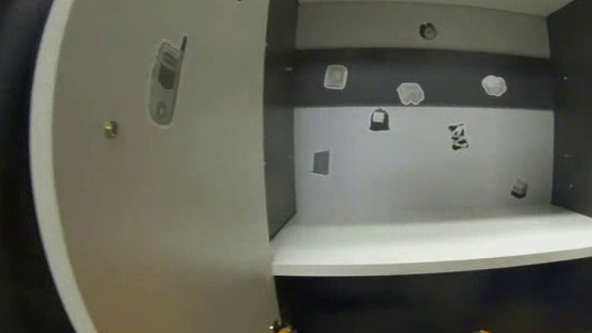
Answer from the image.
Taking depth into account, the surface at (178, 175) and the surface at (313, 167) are 427 mm apart.
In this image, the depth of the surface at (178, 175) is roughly 192 mm.
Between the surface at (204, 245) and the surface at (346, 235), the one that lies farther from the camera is the surface at (346, 235).
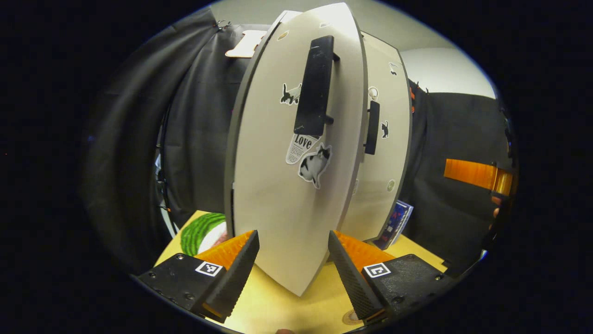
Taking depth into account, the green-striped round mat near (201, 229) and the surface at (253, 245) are 365 mm apart.
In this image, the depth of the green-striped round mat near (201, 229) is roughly 352 mm.
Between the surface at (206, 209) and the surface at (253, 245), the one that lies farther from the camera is the surface at (206, 209).
